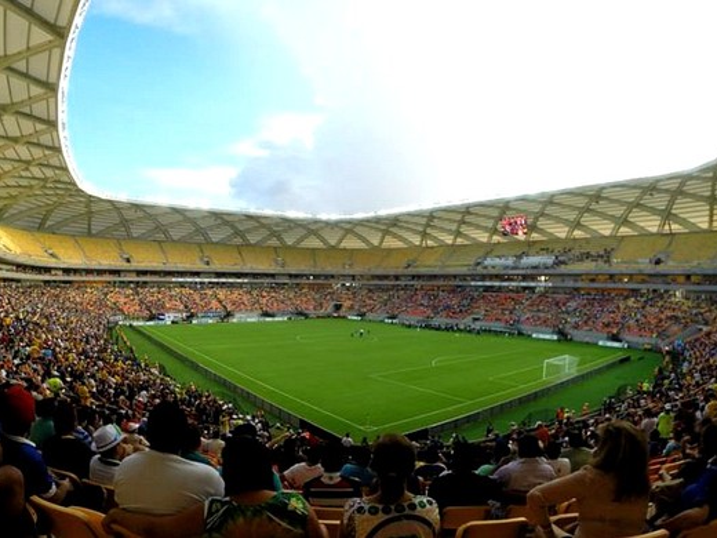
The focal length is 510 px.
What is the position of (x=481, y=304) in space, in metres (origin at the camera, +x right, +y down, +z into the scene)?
(15.08, 4.30, 61.97)

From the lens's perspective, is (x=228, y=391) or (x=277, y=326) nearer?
(x=228, y=391)

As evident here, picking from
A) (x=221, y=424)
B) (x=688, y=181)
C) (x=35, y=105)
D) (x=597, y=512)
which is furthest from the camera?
(x=688, y=181)

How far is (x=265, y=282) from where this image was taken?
79440 mm

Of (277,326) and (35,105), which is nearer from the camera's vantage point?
(35,105)

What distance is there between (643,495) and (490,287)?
219ft

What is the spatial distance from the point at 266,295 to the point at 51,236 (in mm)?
27513

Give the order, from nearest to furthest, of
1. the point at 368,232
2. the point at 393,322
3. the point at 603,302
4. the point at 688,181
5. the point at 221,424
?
the point at 221,424, the point at 688,181, the point at 603,302, the point at 393,322, the point at 368,232

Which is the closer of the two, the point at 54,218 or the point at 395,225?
the point at 54,218

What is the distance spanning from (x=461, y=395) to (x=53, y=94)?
76.5 ft

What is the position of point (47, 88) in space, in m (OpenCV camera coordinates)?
(-13.50, -7.81, 22.23)

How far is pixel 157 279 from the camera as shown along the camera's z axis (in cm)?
7062

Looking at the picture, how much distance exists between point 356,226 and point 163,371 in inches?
2012

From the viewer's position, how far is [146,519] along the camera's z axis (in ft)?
9.69

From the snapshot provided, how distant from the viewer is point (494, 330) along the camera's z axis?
173ft

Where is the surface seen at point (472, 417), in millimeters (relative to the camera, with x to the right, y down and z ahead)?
(4665, 6070, 20787)

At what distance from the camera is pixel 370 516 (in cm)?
286

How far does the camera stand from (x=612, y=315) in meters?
48.4

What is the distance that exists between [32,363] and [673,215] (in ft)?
181

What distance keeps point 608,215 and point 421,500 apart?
58353 mm

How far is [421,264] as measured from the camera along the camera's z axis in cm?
7680

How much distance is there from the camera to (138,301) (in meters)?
60.2

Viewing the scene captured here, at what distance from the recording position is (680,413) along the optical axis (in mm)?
11585
